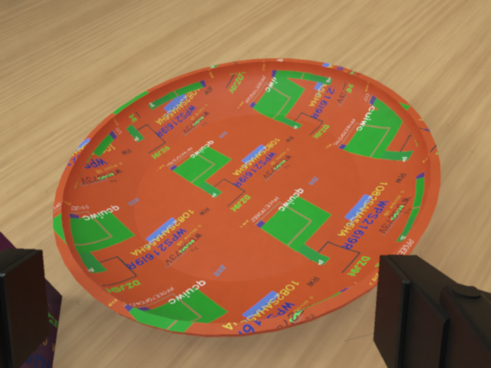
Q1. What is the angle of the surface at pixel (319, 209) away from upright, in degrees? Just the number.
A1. 90

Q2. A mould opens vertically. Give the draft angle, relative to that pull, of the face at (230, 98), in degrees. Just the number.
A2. 65

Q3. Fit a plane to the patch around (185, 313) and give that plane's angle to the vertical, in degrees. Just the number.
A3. 54

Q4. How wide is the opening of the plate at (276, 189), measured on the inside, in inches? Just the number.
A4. 7.9

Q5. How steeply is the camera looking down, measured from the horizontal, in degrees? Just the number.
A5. 45

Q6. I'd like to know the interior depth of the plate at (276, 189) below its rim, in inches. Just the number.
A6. 0.9

